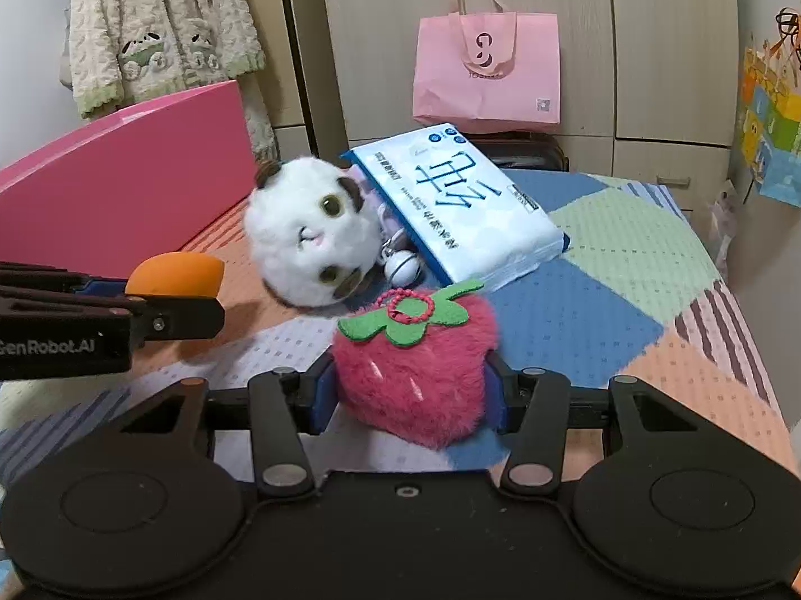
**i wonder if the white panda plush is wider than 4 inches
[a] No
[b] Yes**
a

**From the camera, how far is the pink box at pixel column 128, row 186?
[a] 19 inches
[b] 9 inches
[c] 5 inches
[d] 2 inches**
b

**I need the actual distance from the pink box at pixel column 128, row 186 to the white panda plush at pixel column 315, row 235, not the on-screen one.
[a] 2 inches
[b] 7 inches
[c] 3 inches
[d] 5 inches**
b

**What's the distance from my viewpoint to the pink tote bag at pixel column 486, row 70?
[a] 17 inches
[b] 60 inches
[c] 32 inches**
c

